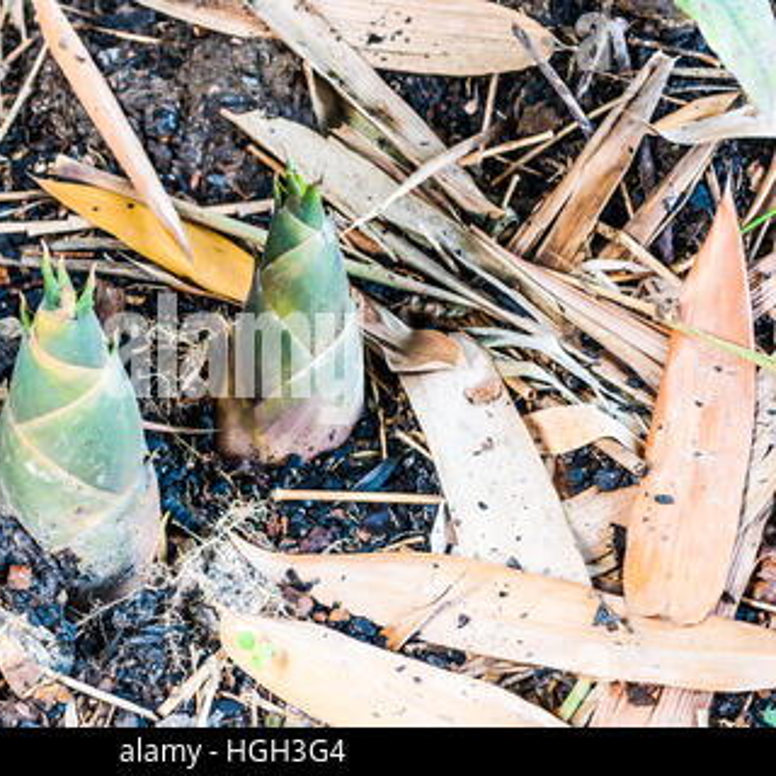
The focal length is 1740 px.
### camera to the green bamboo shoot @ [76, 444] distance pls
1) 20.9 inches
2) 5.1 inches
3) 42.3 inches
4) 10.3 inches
1)

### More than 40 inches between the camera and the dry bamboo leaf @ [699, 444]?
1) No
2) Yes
1)

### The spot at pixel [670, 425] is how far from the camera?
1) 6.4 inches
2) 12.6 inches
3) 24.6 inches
3)

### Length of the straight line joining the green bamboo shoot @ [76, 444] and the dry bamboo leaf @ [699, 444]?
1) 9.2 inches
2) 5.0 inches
1)

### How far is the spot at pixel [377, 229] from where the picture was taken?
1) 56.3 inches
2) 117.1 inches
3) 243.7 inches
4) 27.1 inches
4)

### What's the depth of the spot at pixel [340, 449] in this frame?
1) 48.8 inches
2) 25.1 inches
2)

